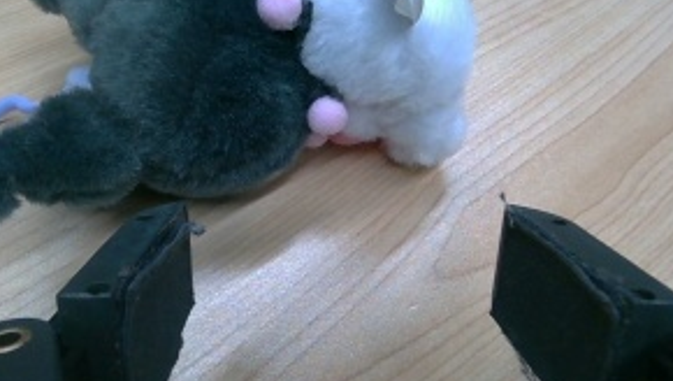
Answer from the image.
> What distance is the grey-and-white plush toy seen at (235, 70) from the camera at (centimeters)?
11.3
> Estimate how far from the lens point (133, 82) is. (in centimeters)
11.1
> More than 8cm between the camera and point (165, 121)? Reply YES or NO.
YES
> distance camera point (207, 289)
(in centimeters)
12.8
